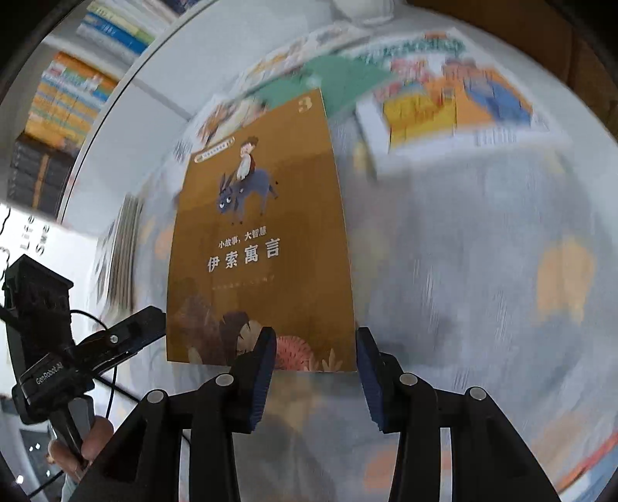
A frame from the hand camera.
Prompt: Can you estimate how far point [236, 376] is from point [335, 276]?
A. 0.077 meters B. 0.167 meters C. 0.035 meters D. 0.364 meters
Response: A

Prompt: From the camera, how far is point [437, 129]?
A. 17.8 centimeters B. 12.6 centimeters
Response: B

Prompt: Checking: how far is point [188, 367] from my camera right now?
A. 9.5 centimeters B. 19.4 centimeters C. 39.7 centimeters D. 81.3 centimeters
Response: B

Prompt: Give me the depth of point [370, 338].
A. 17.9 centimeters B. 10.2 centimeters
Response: B

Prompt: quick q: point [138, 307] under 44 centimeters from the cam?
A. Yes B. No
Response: A

